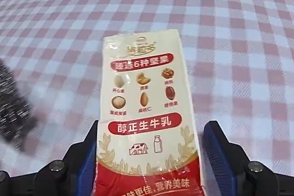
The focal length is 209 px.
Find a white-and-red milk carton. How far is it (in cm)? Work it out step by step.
Position in the image: (149, 109)
Endpoints: (97, 129), (194, 119)
Span in pixels = sqrt((194 - 97)^2 + (129 - 119)^2) = 98 px
Real span: about 4.6 cm
Distance = focal length * real span / span in pixels = 209 * 4.6 / 98 = 9.8 cm
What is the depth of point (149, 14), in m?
0.200
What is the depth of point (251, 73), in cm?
14.8
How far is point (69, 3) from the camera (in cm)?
23.3
